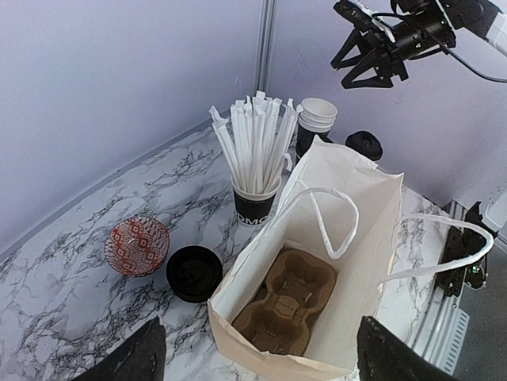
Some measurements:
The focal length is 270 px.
the bag at column 338, row 212 left/right of gripper:
Right
distance from fingertips to the takeout coffee cup at column 252, row 206:
37.7 centimeters
forward distance from the fingertips along the approach axis to the red patterned bowl at column 136, row 249:
30.8 centimeters
